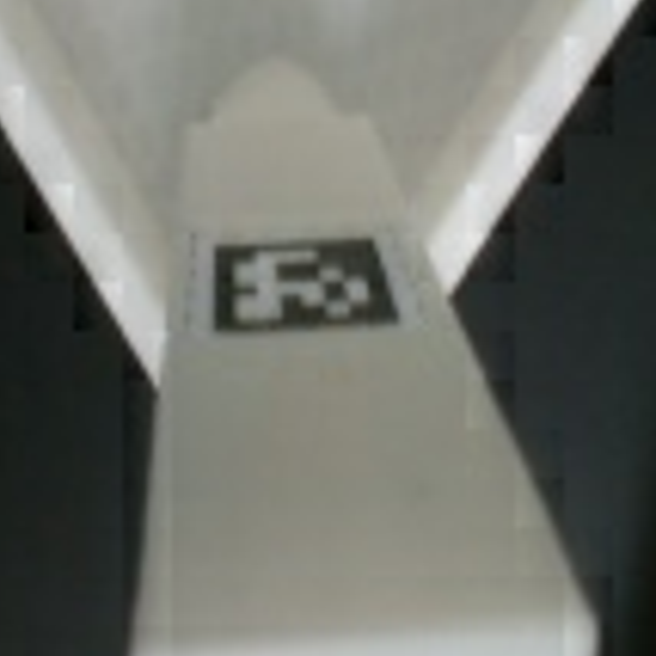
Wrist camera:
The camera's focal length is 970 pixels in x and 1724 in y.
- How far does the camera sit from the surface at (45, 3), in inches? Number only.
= 7.5
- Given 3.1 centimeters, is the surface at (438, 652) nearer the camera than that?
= No.
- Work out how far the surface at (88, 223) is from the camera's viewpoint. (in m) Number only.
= 0.175
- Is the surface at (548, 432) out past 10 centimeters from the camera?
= Yes.
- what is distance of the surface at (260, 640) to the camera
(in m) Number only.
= 0.066
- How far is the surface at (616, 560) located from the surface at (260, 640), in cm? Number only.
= 16.1
